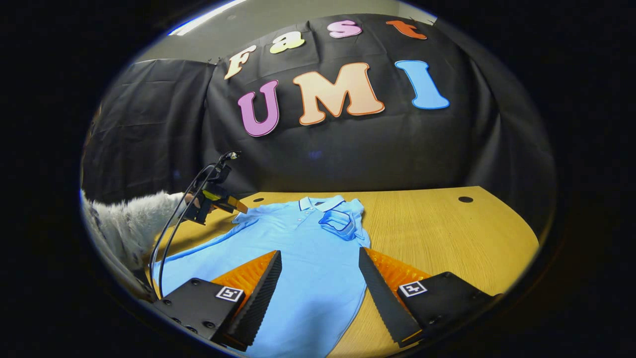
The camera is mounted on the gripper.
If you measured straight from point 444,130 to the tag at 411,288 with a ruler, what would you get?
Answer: It's about 68.3 cm.
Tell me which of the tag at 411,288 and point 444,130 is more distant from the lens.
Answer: Probably point 444,130.
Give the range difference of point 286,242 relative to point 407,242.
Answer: Approximately 7.8 cm.
